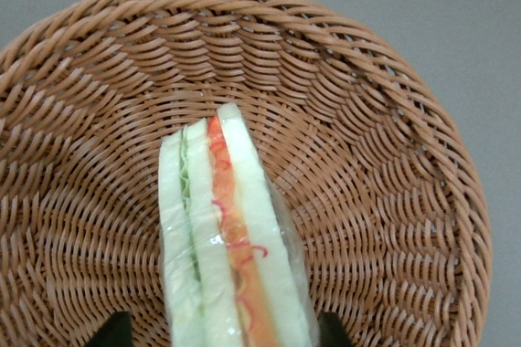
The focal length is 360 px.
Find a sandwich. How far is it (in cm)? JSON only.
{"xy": [229, 285], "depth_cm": 12.7}
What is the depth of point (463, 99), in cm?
22.1
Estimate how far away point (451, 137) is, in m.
0.169
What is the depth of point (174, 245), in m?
0.142
